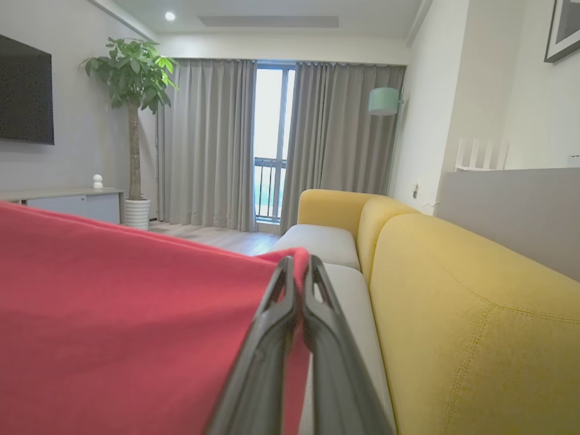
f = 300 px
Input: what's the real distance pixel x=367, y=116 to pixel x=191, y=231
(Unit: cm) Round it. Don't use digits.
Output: Two hundred forty-five centimetres.
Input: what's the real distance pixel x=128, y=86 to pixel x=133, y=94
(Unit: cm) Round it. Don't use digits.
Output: Eleven centimetres.
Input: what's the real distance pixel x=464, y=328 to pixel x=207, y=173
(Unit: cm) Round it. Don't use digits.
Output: Three hundred seventy-eight centimetres.
